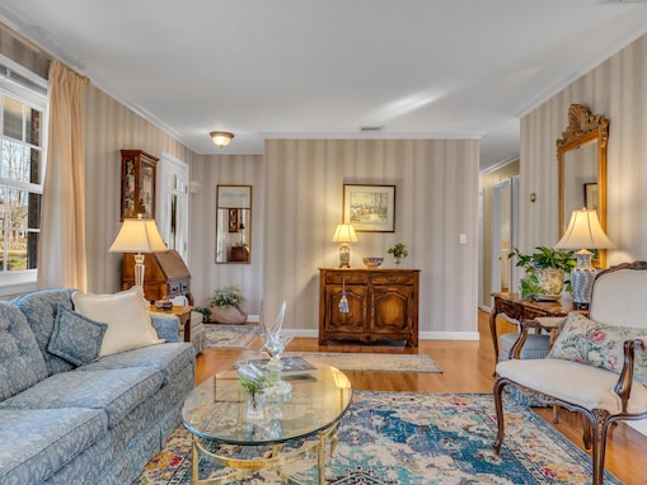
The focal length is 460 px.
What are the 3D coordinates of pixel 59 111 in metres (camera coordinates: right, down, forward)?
(-1.86, -0.93, 3.18)

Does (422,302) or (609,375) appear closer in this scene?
(609,375)

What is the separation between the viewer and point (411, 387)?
11.9 ft

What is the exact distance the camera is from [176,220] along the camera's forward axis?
5.92 metres

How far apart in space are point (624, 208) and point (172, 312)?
10.9 feet

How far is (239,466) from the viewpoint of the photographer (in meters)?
1.70

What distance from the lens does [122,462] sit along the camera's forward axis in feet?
6.55

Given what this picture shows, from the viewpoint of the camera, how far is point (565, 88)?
389cm

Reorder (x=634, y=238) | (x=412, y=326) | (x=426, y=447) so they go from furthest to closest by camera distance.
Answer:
(x=412, y=326) > (x=634, y=238) > (x=426, y=447)

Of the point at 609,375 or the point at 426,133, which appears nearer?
the point at 609,375

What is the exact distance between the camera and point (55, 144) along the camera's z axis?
10.2ft

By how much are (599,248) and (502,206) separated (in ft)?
14.9

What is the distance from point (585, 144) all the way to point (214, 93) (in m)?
3.14

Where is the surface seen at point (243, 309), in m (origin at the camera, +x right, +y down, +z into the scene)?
(-1.20, 0.99, 6.78)

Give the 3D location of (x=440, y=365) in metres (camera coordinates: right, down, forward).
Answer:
(1.12, 1.17, 4.40)

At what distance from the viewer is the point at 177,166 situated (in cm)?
588

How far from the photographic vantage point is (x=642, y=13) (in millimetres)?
2779

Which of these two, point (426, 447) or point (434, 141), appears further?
point (434, 141)

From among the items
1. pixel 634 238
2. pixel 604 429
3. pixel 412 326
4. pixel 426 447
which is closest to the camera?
pixel 604 429

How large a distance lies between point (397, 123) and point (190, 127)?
2.44 m

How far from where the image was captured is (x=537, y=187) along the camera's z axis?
4.42 m

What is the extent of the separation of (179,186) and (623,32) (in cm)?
492

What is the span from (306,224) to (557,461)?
3.77 m
